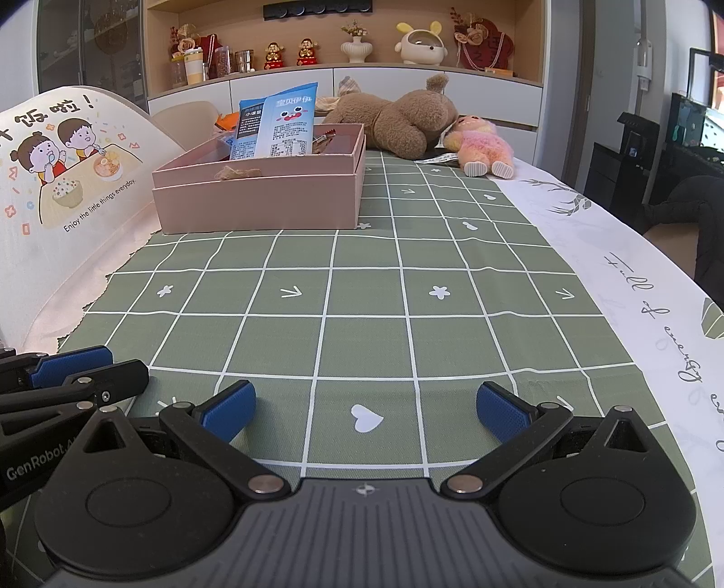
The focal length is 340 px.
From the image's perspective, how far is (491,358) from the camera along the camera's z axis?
0.174 meters

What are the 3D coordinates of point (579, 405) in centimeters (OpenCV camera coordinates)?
(11.2, 5.3, 14.4)

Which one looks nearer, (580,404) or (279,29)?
(580,404)

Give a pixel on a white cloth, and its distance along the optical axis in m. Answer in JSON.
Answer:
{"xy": [634, 280], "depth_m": 0.236}

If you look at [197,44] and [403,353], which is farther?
[197,44]

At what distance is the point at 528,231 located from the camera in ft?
0.987

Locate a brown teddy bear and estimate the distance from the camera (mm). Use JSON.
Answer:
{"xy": [398, 117], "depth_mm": 474}

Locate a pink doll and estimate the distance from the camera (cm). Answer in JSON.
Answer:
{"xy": [480, 144], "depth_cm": 44.1}

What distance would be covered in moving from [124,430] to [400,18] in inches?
65.33

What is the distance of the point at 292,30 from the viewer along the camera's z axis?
111.7 cm

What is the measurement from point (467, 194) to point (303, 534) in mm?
392

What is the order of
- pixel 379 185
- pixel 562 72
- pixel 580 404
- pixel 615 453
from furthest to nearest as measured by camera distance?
pixel 562 72 > pixel 379 185 > pixel 580 404 > pixel 615 453

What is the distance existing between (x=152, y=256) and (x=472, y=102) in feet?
4.193

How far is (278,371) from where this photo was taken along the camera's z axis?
0.555 ft

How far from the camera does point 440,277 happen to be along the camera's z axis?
0.235 meters

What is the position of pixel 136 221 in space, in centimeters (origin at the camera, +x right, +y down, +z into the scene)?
(-25.0, -9.1, 29.9)

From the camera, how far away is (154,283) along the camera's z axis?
231 millimetres

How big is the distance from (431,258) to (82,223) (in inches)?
12.97

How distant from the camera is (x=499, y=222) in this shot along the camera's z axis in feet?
1.033

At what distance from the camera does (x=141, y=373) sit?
146 mm
